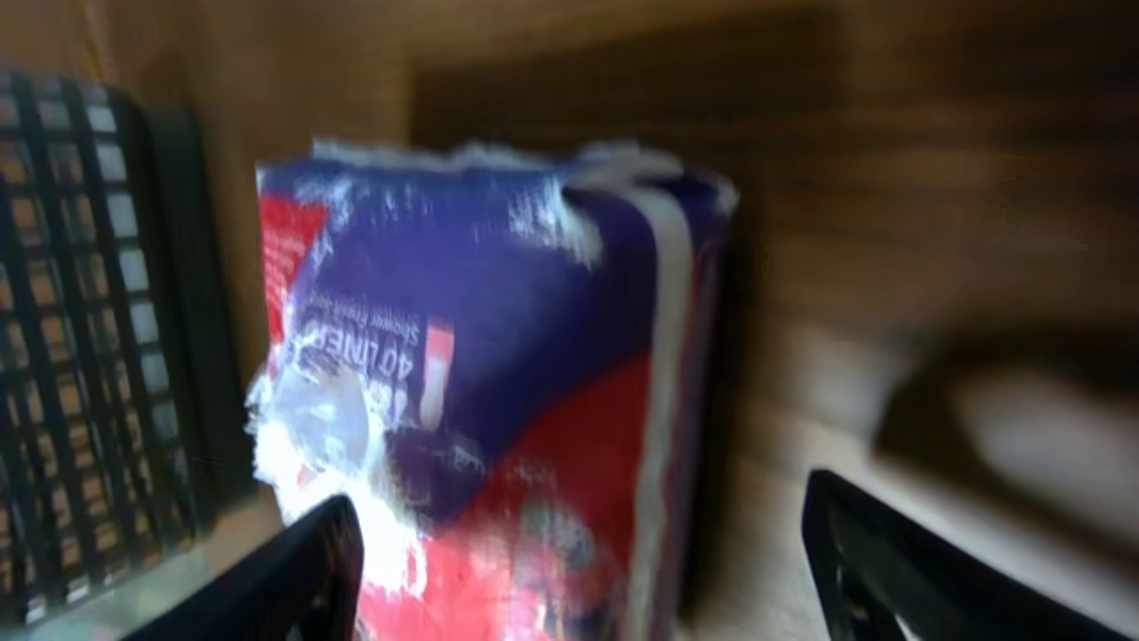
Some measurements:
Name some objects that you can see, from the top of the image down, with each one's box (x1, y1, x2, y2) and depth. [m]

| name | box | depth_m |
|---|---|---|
| black plastic basket | [0, 69, 253, 625] | 0.392 |
| purple and red package | [251, 142, 735, 641] | 0.083 |

